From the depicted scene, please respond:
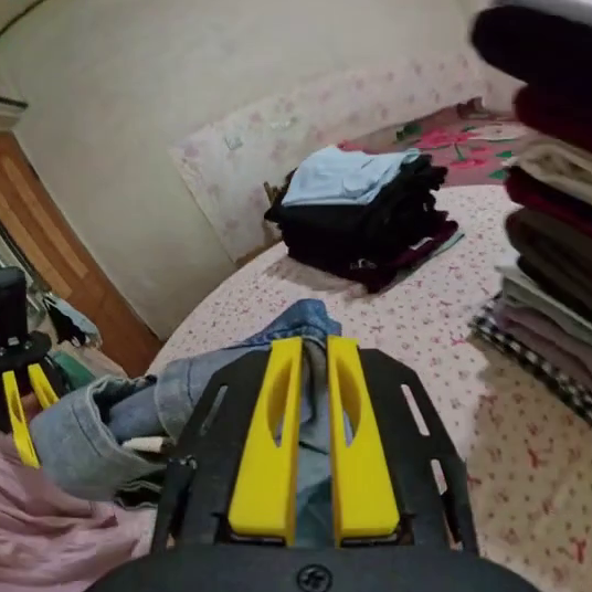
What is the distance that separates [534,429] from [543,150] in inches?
14.57

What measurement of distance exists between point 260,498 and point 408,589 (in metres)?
0.04

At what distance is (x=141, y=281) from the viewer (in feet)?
8.50

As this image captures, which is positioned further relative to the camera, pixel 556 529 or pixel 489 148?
pixel 489 148

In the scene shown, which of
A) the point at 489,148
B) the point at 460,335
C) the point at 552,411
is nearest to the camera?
the point at 552,411

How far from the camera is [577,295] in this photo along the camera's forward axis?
0.27 m

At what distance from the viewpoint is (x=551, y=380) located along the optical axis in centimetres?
36.7

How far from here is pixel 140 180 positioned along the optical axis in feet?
7.37

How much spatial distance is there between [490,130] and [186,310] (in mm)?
3063

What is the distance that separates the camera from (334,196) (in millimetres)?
774

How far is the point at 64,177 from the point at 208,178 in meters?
1.19

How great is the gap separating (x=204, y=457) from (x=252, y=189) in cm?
267.1

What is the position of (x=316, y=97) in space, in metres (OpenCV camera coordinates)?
(0.151, -1.652, 2.323)

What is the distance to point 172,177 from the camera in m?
2.31

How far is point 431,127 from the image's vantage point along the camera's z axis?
2.65 m

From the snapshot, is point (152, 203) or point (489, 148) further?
point (152, 203)

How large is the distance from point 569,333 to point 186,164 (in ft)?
8.47

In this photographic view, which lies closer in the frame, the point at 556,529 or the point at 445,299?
the point at 556,529

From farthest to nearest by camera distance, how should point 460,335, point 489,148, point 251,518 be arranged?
point 489,148
point 460,335
point 251,518

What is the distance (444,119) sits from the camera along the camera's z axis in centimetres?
266.8

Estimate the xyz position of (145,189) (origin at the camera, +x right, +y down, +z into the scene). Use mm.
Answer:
(-1205, -883, 2291)

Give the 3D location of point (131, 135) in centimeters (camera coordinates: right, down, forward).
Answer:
(-125.4, -127.0, 207.0)

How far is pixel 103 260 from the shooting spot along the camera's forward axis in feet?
7.89
